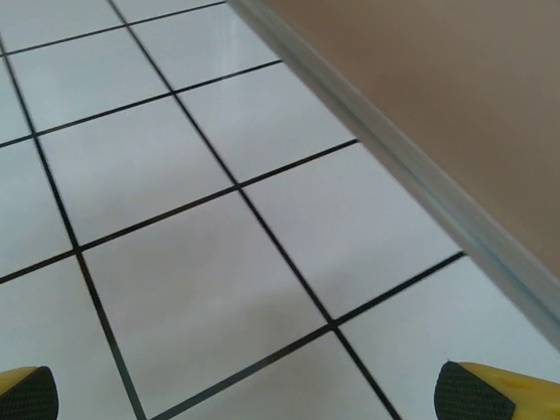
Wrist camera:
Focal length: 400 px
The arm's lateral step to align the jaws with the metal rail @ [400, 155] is 0.107 m right.
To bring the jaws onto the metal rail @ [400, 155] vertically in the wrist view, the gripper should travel 0.004 m up.
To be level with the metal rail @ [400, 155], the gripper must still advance 0.196 m.
